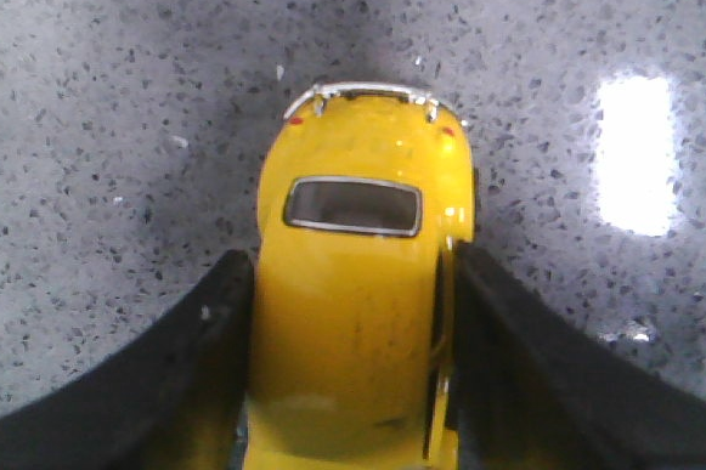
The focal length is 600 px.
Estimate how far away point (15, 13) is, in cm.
15.5
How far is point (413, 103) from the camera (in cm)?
12.6
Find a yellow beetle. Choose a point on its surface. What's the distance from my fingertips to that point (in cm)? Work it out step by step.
Where the fingertips would meet: pixel (352, 324), depth ≈ 11.6 cm
Yellow beetle: pixel (366, 208), depth ≈ 10.5 cm
Ahead = object depth - fingertip depth = 10.5 - 11.6 = -1.1 cm
Right of the fingertips ≈ 0.3 cm
Down from the fingertips ≈ -2.3 cm
Distance = √(ahead² + right² + down²) = √((-1.1)² + 0.3² + (-2.3)²) = 2.6 cm
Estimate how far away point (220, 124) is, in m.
0.15
